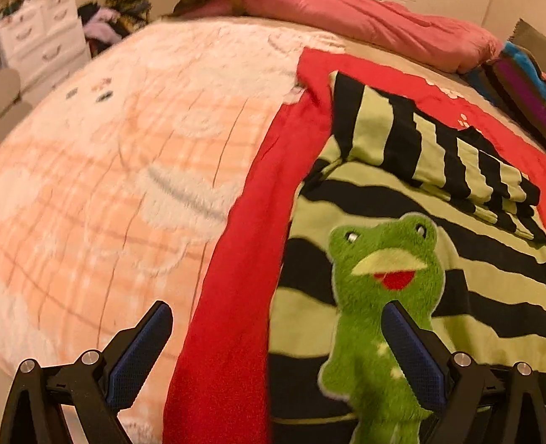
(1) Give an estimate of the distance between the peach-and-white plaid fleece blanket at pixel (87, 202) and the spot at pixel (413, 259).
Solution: Estimated: 320 millimeters.
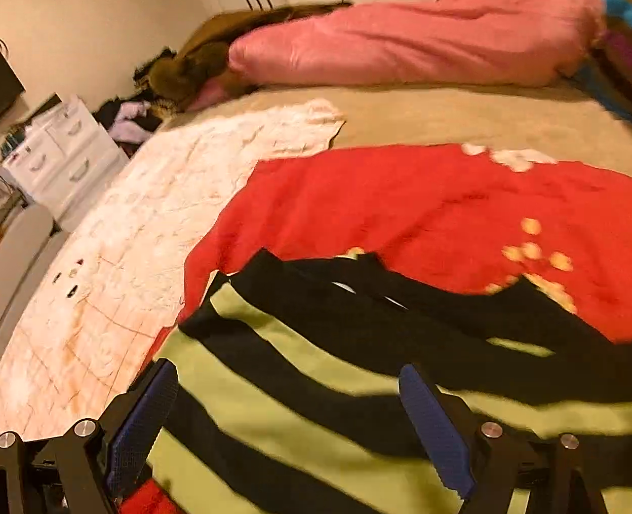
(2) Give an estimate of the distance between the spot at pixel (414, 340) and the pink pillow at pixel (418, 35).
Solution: Estimated: 570 millimeters.
